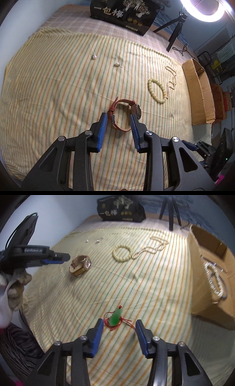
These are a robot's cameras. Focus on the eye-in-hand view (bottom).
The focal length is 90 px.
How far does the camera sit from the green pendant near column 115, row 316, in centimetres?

Roughly 14.3 centimetres.

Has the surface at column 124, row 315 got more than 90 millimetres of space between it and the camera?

Yes.

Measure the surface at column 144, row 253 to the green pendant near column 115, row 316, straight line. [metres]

Roughly 0.155 metres.

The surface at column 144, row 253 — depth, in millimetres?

Roughly 187 millimetres.

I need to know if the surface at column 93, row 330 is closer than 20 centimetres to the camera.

Yes.

